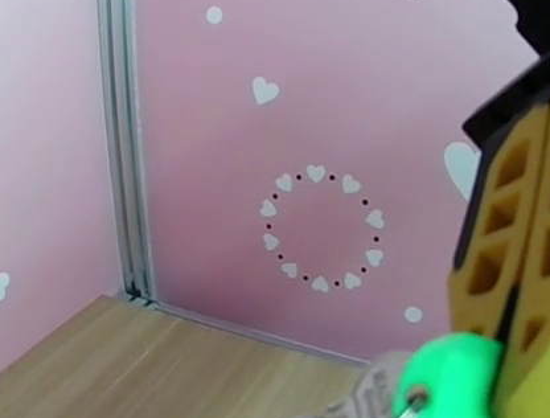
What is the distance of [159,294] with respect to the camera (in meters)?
0.877

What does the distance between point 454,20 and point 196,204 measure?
1.424ft

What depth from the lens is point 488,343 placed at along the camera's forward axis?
0.076 m

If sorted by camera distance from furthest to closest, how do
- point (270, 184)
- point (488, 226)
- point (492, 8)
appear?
point (270, 184) → point (492, 8) → point (488, 226)

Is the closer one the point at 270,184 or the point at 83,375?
the point at 83,375

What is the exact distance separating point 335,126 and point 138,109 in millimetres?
292

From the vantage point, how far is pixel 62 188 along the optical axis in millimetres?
708

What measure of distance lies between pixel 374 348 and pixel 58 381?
420mm

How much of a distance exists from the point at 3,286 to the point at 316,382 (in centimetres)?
40.4

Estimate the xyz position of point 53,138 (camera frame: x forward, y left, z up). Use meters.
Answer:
(0.681, 0.288, 0.097)

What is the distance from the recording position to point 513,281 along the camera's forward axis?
0.084 m

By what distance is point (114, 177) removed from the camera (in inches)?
31.42

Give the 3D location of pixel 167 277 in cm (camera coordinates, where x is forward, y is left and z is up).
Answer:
(85.9, 16.9, -10.6)

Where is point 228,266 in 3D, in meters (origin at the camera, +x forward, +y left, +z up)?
(0.799, 0.067, -0.083)

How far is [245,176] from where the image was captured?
738 mm

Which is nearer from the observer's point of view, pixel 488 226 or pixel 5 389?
pixel 488 226

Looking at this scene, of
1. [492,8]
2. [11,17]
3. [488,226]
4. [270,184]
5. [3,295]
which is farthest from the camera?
[270,184]

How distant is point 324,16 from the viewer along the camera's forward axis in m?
0.618

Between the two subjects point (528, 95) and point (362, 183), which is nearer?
point (528, 95)

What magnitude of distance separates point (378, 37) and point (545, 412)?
22.96 inches

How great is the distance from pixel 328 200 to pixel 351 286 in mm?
119

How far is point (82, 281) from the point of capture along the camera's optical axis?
76.5 centimetres

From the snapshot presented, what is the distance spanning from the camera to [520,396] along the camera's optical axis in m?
0.069
